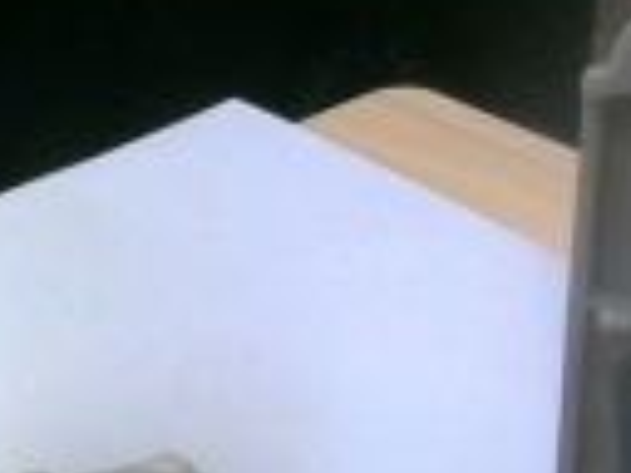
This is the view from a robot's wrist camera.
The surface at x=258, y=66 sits 42.5 inches from the camera.
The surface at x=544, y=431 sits 12.6 inches from the camera.
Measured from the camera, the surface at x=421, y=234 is 16.6 inches away.
